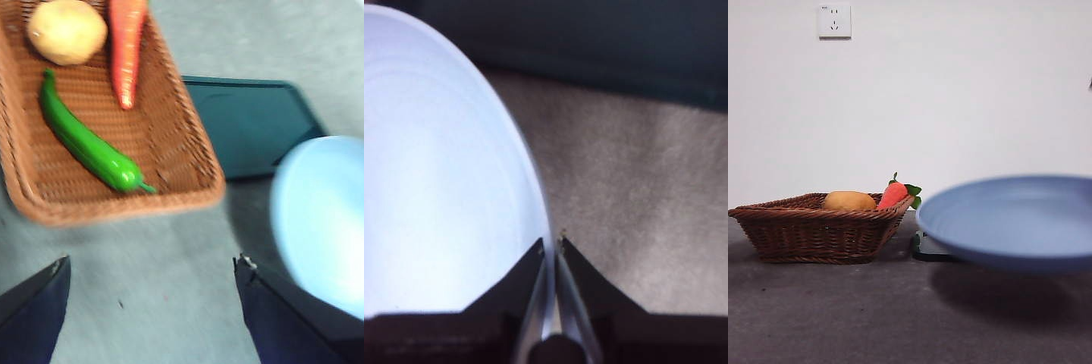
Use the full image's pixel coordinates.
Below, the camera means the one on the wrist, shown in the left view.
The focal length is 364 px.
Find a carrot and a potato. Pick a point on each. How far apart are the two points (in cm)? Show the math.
Carrot: pixel (125, 48), depth ~ 41.0 cm
Potato: pixel (67, 30), depth ~ 37.0 cm
Difference in the image plane ~ 5.6 cm
Depth difference = 41.0 - 37.0 = 4.0 cm
Distance = sqrt(difference in the image plane**2 + depth difference**2) = sqrt(5.6**2 + 4.0**2) = 6.9 cm
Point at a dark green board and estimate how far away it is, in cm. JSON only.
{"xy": [249, 120], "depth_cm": 50.8}
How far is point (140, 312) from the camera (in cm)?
32.1
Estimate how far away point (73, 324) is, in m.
0.296
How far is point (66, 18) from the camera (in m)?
0.371
